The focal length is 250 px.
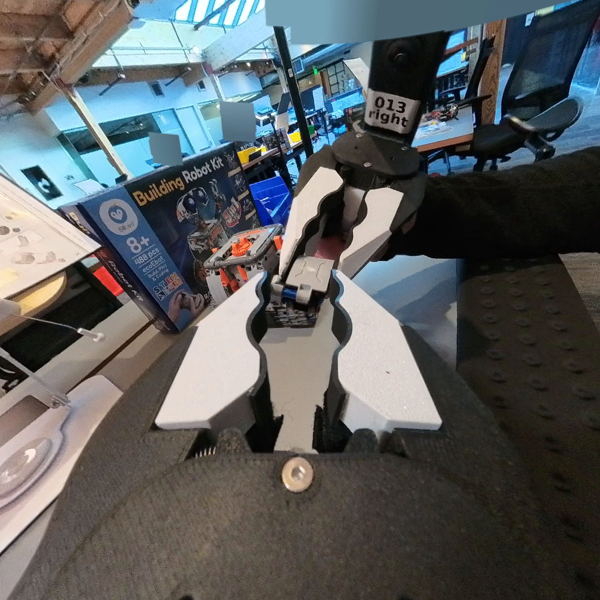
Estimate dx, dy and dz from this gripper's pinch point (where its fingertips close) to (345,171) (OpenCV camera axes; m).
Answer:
(0.036, -0.086, 0.046)

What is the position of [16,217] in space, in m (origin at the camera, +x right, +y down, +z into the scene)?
(-0.331, -0.097, 0.294)

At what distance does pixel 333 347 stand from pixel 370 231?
168mm

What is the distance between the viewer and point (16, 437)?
1.108 ft

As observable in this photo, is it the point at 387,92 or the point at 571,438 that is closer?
the point at 571,438

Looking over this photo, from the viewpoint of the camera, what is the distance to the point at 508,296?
0.26 m

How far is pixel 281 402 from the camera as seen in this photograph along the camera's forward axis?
10.37 inches

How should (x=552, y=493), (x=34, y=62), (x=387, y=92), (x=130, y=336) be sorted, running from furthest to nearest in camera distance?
1. (x=34, y=62)
2. (x=130, y=336)
3. (x=387, y=92)
4. (x=552, y=493)

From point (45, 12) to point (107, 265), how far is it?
673.0cm

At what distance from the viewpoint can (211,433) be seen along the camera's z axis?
0.06 m

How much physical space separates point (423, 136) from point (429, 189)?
1583 mm

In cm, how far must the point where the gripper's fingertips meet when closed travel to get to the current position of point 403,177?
11.9

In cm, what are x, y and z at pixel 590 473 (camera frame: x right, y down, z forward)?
(16.4, 9.8, 14.2)

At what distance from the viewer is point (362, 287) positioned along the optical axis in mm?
375

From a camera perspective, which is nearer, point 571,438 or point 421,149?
point 571,438

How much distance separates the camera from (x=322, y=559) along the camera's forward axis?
40mm

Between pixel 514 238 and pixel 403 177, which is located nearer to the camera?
pixel 403 177

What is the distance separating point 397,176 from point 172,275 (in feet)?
1.18

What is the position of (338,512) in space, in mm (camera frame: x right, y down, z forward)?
(7, 37, 44)

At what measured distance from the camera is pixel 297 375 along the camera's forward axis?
0.932 feet

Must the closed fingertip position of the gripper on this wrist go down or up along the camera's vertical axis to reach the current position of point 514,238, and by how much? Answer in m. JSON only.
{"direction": "up", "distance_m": 0.053}

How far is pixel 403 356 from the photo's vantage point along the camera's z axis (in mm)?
80

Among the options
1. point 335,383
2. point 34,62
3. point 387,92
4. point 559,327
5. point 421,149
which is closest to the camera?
point 335,383

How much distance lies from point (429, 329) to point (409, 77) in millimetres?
224

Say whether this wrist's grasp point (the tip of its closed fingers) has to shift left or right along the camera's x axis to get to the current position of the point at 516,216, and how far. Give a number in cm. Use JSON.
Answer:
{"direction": "right", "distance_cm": 23.5}

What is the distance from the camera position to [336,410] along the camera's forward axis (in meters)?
0.07

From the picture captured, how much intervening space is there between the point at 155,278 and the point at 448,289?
0.41 metres
